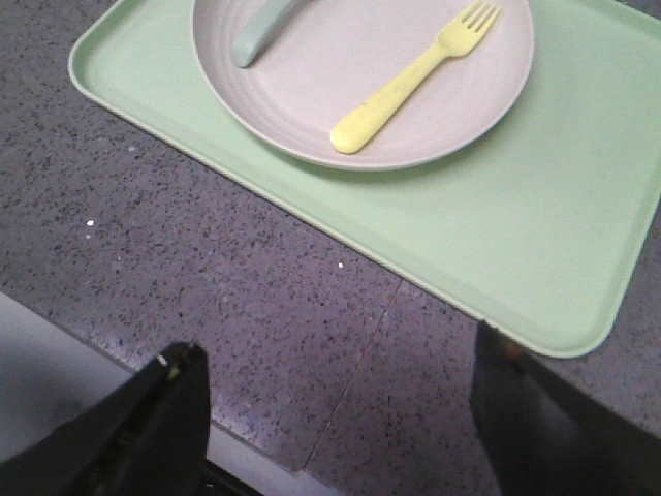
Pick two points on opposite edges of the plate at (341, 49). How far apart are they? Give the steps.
True size ~ 19.5 cm
Edges: (210, 85), (524, 85)
Size in pixels = 524 - 210 = 314 px
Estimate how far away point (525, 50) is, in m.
0.333
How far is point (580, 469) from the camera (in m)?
0.068
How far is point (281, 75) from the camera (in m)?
0.349
